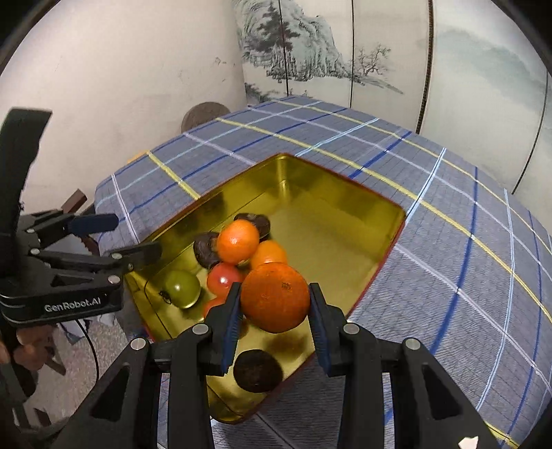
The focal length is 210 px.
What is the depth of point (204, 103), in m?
1.373
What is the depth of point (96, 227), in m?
0.150
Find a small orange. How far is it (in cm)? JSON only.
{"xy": [238, 239], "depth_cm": 17.1}
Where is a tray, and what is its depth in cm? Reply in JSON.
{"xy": [338, 229], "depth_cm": 23.3}
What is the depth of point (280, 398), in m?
0.129
